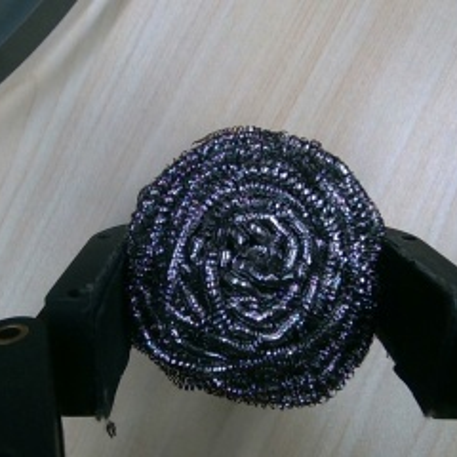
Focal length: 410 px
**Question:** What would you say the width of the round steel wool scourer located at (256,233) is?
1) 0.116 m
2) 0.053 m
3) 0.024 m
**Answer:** 2

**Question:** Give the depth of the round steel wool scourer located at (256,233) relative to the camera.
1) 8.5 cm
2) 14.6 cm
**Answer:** 1

